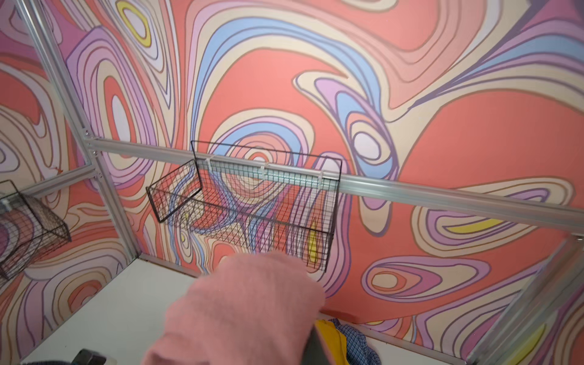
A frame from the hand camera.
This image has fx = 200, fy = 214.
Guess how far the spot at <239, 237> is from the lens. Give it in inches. about 26.1 inches
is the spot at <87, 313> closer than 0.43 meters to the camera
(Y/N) N
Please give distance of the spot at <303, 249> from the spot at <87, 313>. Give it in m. about 0.721 meters
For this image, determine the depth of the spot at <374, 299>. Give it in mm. about 580 millimeters
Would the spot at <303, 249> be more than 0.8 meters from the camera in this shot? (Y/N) N
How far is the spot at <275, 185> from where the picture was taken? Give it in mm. about 543 millimeters
